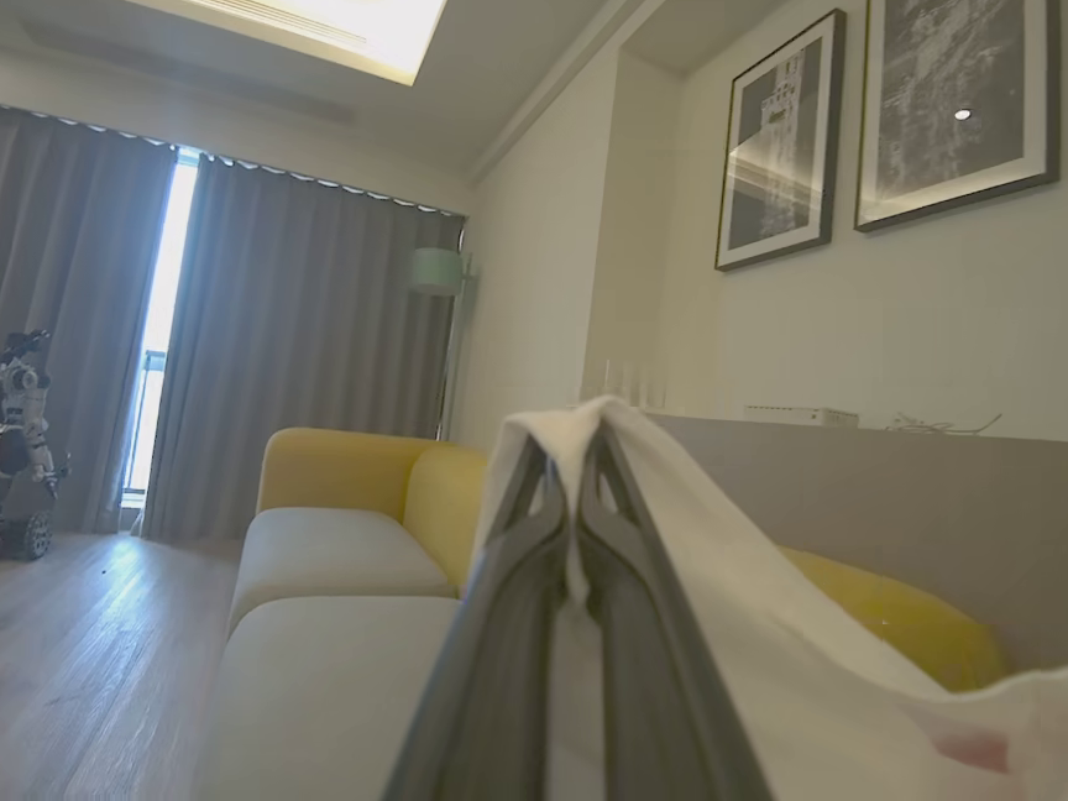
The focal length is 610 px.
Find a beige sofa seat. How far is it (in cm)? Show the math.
Pixel: (315, 550)
Edges: (238, 572), (418, 544)
Apparent size = √((418 - 238)² + (572 - 544)²) = 182 px
Physical size ≈ 56.7 cm
Depth = focal length × physical size / apparent size = 610 × 56.7 / 182 = 190.0 cm
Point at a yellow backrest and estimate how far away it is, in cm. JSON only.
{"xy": [453, 509], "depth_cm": 201.9}
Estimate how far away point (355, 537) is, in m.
2.074
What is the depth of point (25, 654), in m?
1.652
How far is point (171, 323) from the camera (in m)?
3.169
